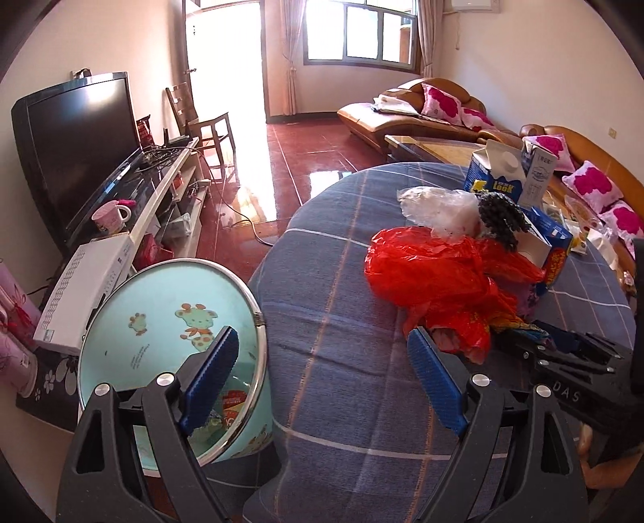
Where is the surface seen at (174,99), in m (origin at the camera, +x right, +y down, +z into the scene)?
(-1.291, -1.440, 1.516)

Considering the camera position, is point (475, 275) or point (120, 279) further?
point (120, 279)

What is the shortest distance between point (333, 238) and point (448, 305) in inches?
5.32

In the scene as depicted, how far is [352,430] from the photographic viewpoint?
12.6cm

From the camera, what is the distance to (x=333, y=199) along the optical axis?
1.006 feet

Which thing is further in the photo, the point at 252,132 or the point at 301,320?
the point at 252,132

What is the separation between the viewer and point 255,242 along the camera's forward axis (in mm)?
1248

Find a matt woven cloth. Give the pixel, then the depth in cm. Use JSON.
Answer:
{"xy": [334, 282], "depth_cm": 21.4}

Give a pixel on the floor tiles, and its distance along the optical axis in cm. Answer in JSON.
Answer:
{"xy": [290, 169], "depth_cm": 188.2}

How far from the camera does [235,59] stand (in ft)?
7.332

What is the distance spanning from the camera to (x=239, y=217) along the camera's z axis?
141.4 cm

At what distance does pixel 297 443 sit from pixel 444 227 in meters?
0.199

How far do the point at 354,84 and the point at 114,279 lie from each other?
3700 millimetres

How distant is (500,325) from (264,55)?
3607mm

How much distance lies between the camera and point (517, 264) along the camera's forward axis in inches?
6.42

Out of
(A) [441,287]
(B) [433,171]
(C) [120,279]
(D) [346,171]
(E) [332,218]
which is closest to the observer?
(A) [441,287]

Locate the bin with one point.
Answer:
[168,322]

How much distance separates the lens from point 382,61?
2.677 metres

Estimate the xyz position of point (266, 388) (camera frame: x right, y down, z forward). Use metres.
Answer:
(-0.040, 0.087, 0.157)

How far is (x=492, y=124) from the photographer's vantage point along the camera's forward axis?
1.883m
